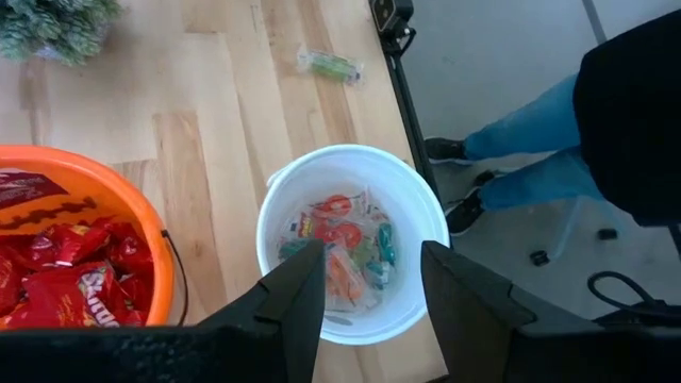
Of the two upright gridlines in a rule-of-thirds overlay, which one, left or right, is more distant from the orange plastic pumpkin bucket at x=77, y=190? Format: JSON Answer: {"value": "right"}
If the gripper must move toward the plant at x=60, y=26, should it shift left or right in this view? Format: JSON Answer: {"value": "left"}
